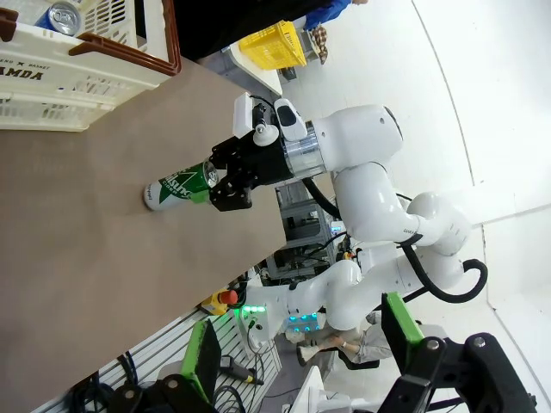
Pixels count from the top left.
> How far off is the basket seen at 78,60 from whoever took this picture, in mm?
234 mm
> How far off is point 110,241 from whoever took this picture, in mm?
432 mm
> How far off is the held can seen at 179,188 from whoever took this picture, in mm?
503 mm
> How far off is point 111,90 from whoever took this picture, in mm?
323 mm
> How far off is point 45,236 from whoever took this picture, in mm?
325 mm
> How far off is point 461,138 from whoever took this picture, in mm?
3614 mm
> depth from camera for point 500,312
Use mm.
3209 mm
